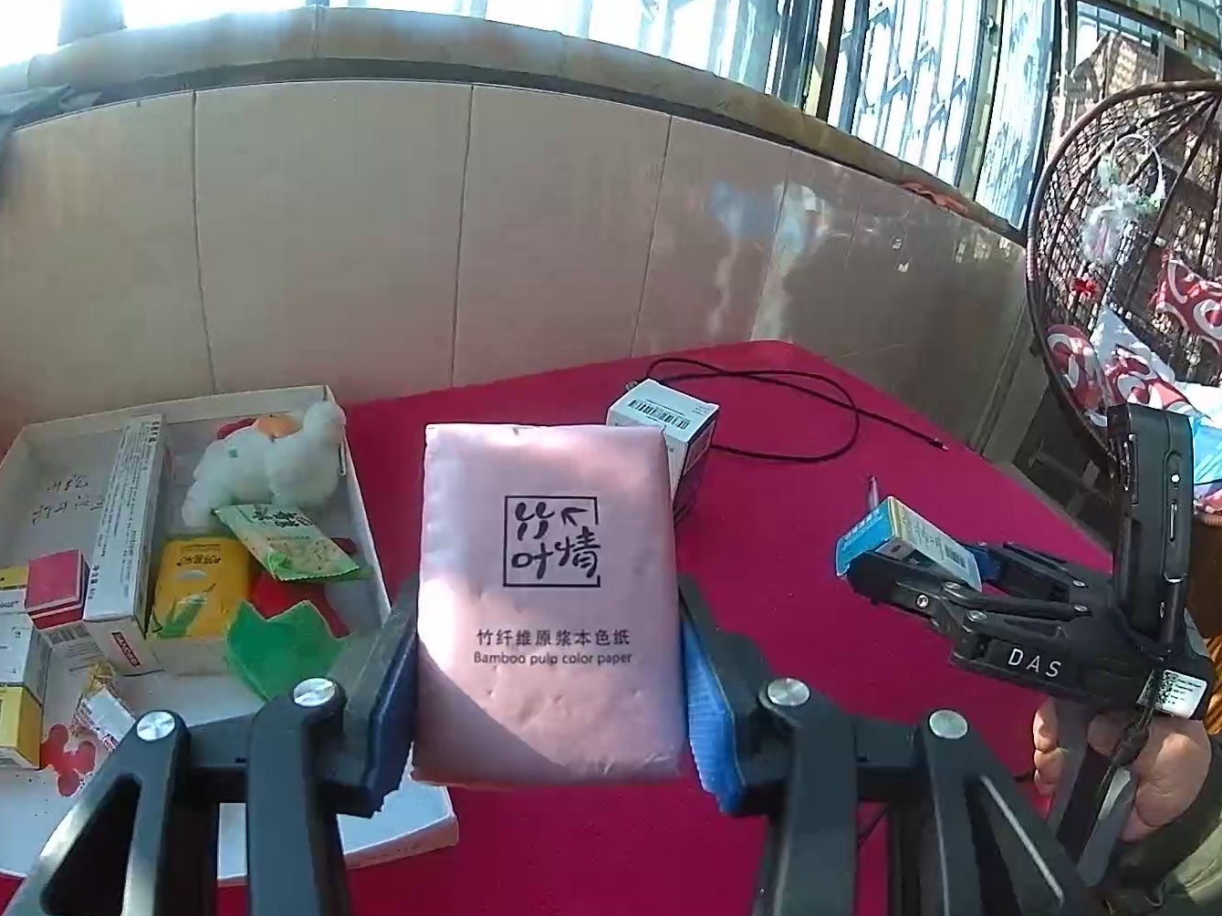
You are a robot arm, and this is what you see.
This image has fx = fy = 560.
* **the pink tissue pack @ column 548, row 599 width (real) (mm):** 47
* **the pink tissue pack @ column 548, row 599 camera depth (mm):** 97
